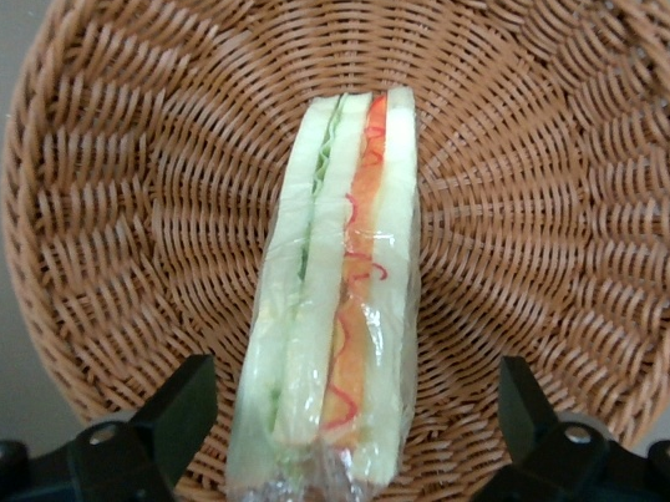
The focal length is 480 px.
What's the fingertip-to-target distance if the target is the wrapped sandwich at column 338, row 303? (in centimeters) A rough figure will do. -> 3 cm
